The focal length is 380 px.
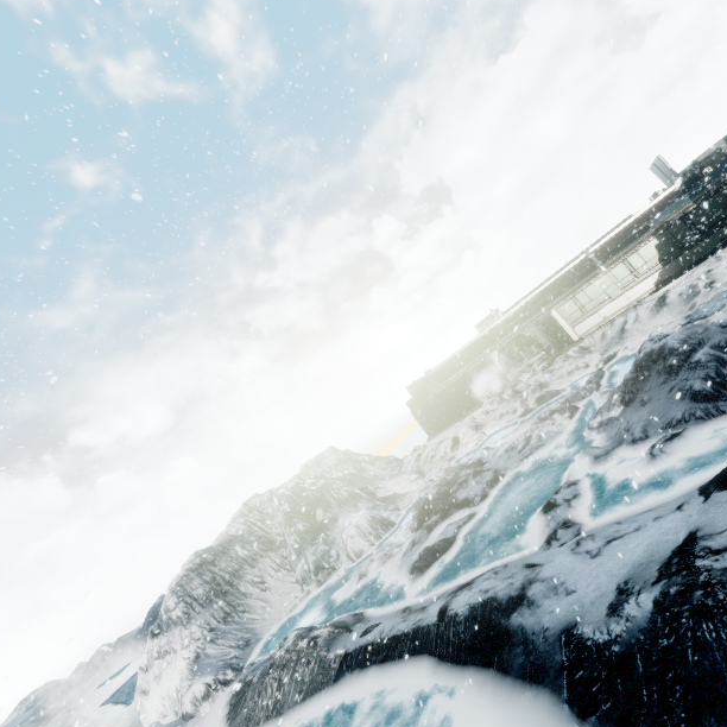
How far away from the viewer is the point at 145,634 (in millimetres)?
43708

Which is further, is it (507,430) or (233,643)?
(507,430)

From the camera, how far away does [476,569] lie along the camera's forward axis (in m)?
10.9

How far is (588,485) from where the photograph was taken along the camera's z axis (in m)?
10.8

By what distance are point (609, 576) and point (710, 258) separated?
79.0ft

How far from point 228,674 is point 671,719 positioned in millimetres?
17042

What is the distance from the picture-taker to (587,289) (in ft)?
82.9

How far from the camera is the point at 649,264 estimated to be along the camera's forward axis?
23.4 m

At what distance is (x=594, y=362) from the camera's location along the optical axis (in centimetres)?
2174

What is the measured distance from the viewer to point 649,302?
21.8 meters

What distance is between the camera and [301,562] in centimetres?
2191

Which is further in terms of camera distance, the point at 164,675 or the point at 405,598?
the point at 164,675

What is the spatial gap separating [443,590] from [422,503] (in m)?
6.27

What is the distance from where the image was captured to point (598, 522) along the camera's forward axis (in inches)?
353

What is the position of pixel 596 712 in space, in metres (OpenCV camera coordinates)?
(3.13, 4.68, 5.04)

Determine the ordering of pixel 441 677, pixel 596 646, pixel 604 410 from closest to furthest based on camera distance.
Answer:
pixel 596 646, pixel 441 677, pixel 604 410

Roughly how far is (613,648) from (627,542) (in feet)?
7.86

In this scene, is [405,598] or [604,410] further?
[604,410]

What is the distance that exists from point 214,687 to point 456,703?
13.0 m

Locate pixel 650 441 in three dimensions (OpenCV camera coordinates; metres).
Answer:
(7.96, 2.17, 10.39)

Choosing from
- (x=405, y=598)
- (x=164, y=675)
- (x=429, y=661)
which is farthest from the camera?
(x=164, y=675)

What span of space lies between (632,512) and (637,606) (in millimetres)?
3410

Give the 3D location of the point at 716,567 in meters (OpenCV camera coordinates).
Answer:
(4.75, 2.74, 5.02)
